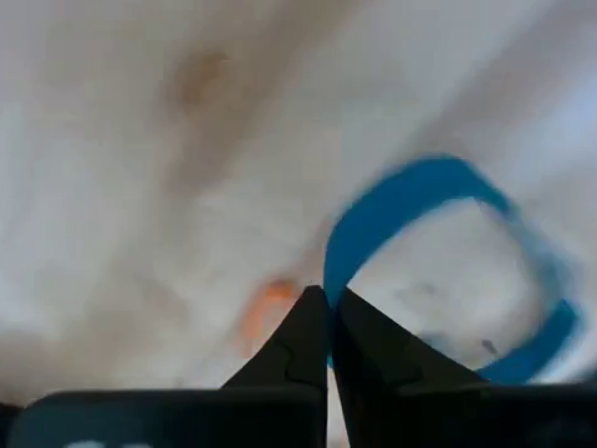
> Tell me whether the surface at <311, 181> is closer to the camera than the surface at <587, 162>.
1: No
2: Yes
2
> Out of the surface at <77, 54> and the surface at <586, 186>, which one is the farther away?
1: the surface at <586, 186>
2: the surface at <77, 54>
1
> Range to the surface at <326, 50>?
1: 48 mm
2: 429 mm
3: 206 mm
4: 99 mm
4
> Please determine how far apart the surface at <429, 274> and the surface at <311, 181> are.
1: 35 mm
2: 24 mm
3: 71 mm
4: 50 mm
3
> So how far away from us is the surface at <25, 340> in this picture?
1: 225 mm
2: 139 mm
2
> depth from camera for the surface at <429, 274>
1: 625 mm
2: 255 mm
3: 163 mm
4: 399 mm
3
